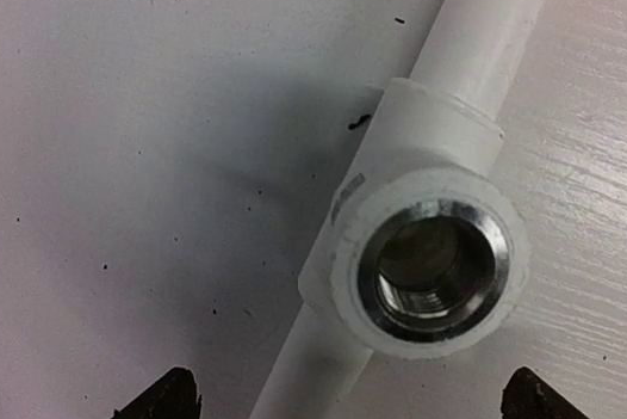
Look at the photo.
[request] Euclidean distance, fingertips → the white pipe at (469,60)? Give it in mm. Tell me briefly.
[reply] I'd put it at 90 millimetres.
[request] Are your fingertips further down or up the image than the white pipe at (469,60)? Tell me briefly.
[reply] The fingertips are further down in the image.
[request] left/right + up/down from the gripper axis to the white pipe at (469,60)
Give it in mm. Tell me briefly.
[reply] The gripper should go 30 millimetres right and 73 millimetres up.
